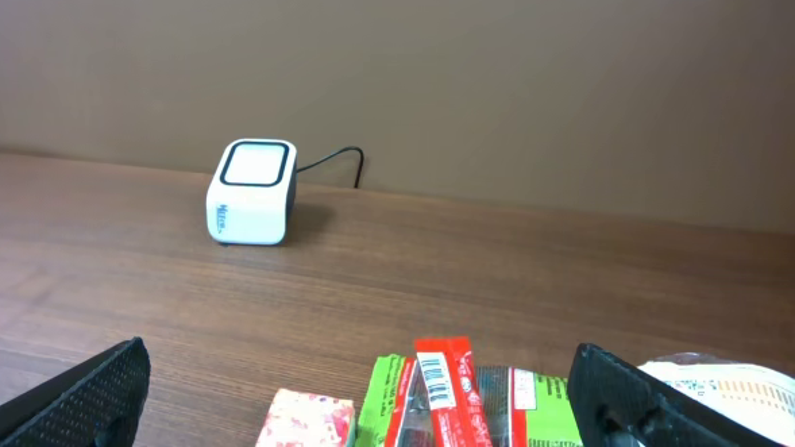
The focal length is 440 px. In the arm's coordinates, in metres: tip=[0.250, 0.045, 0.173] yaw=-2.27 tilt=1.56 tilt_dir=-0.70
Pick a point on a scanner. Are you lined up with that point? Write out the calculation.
Scanner: at (253, 192)
Spot straight below the gripper: below the image
Gap right in the image ≈ -0.114 m
Gap up in the image ≈ 0.368 m
Image right, in the arm's axes = (cos(yaw), sin(yaw)) = (cos(-2.27), sin(-2.27)) = (-0.644, -0.765)
Image up, in the arm's axes = (-sin(yaw), cos(yaw)) = (0.765, -0.644)
Move = gap right * image right + gap up * image up = -0.114 * (-0.644, -0.765) + 0.368 * (0.765, -0.644) = (0.355, -0.150) m
New position = tip + move = (0.250, 0.045) + (0.355, -0.150) = (0.605, -0.105) m
Length of the move = sqrt(0.355^2 + (-0.150)^2) = 0.385 m
Lined up (within 0.02 m)? 0.385 >= 0.02, so no
